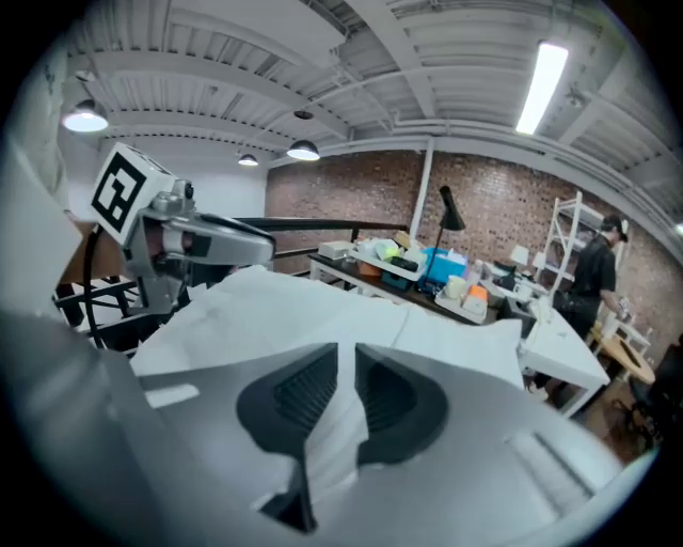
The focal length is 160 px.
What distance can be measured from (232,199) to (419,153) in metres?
5.671

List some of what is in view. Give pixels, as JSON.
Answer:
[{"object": "pillowcase", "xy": [336, 426]}, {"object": "rumpled cloth", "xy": [310, 310]}]

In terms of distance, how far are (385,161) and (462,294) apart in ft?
9.720

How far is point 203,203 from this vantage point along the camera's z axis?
3.935 metres

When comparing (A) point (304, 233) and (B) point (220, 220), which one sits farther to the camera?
(A) point (304, 233)

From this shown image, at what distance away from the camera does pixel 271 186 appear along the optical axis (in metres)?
5.302

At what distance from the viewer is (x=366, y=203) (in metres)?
3.142

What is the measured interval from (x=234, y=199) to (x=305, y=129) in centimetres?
339.6

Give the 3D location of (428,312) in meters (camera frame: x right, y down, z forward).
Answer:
(0.371, 0.201, 0.640)

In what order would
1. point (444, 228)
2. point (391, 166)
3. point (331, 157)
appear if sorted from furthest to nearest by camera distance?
point (331, 157) → point (391, 166) → point (444, 228)

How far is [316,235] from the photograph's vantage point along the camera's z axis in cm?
419.3

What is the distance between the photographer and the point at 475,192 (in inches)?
75.55

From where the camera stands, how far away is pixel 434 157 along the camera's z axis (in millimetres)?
2173

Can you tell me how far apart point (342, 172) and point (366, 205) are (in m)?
1.057

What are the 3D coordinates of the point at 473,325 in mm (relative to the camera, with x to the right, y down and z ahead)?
(518, 236, 519)

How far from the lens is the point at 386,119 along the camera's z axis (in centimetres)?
213.7

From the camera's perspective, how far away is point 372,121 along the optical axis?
251.1cm
